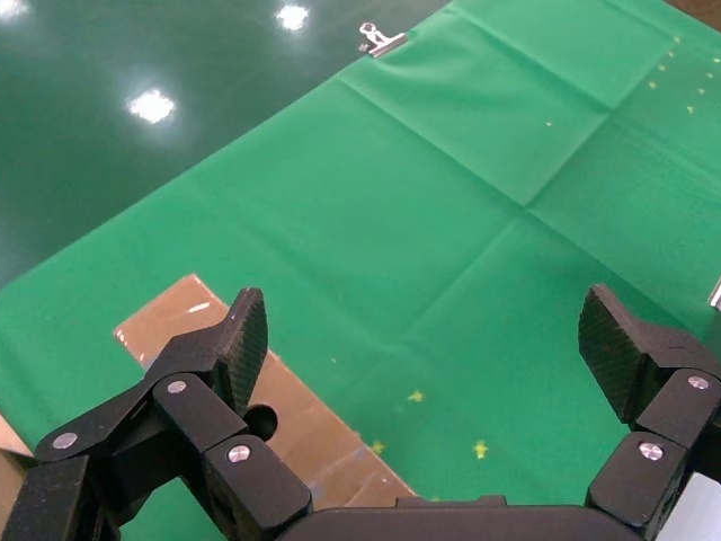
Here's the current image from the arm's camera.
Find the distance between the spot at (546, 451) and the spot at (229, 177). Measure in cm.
Around 48 cm.
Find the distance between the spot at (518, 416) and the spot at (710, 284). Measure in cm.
Around 33 cm.
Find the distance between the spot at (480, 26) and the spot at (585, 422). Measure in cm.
Around 65 cm.
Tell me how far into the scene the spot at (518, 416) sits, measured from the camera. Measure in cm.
Around 50 cm.
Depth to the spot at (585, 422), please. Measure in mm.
Around 500 mm.
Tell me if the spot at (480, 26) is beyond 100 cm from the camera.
Nope.
